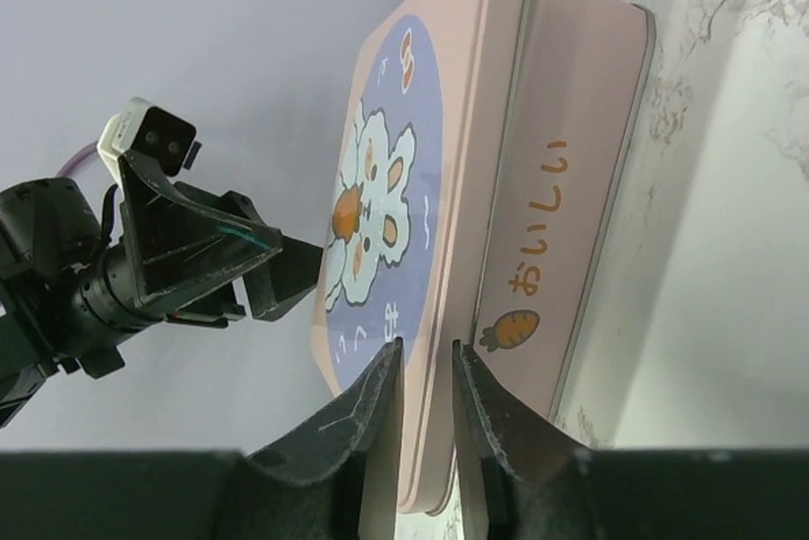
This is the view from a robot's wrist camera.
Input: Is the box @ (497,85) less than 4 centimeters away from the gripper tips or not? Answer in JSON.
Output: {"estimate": false}
